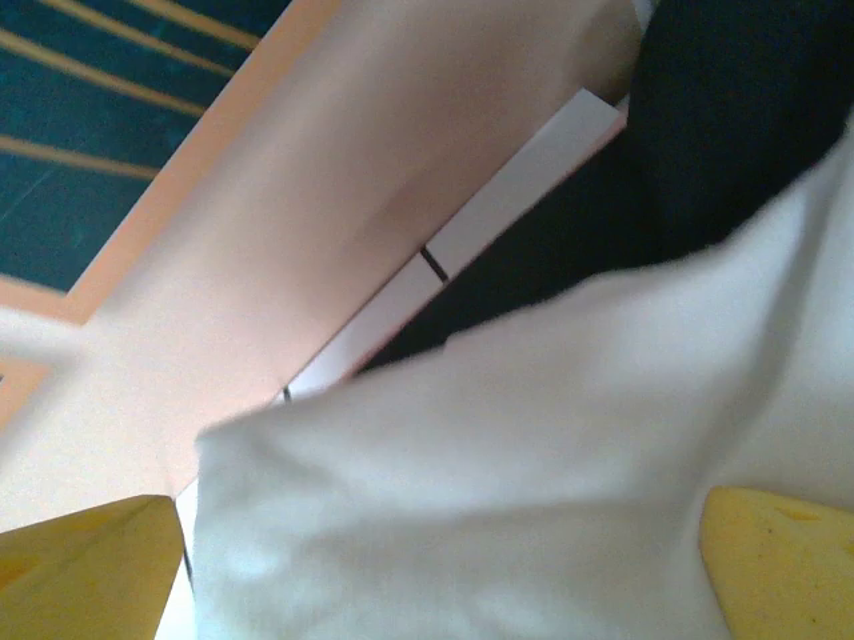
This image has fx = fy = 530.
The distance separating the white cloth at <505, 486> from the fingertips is 2.1 centimetres.
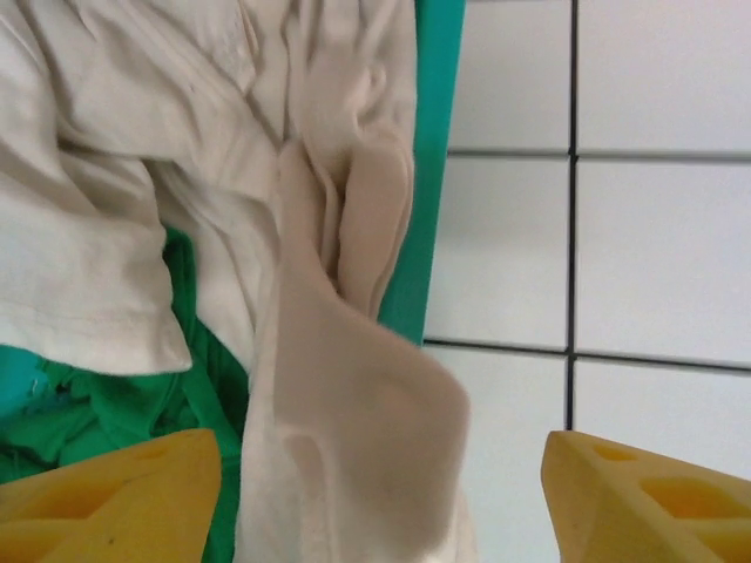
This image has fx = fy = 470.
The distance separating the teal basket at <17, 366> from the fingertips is 23.0 centimetres.
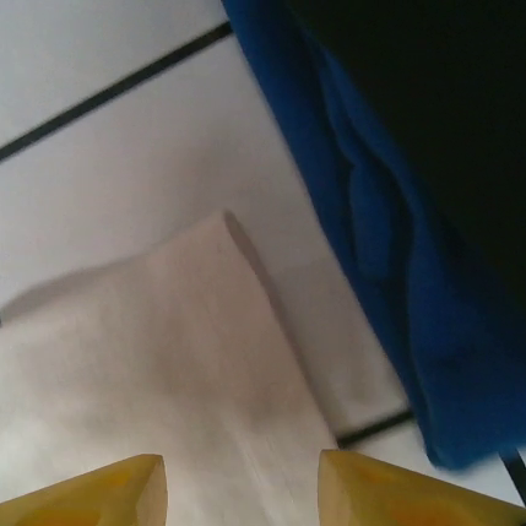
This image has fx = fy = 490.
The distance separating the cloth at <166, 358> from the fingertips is 3.5 centimetres.
